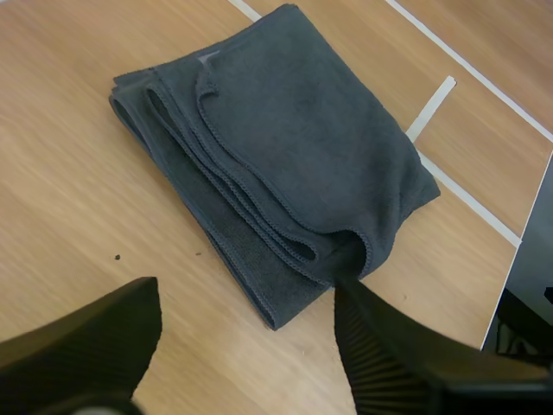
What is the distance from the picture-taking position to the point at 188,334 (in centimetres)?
19.9

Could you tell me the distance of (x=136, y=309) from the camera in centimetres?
10.1

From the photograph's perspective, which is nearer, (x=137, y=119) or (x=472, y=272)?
(x=137, y=119)

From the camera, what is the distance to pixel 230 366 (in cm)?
20.0

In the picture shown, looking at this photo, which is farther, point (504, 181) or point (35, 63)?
point (504, 181)

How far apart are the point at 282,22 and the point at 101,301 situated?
0.256 meters

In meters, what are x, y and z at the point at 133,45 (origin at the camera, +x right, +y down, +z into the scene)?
(-0.113, -0.122, 0.253)

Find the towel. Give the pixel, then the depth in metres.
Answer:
(285, 165), 0.246 metres

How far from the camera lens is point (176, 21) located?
274 mm

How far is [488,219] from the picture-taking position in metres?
0.312

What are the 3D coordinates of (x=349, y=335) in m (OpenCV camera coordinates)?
(0.019, 0.037, 0.095)

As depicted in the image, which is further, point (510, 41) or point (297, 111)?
point (510, 41)

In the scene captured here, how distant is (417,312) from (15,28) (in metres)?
0.350

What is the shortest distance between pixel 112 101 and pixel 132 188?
0.058 metres

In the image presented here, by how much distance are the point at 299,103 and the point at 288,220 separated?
0.098 meters

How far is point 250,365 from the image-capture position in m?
0.204

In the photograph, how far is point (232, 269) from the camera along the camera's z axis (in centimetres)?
21.6

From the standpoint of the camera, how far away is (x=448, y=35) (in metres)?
0.395
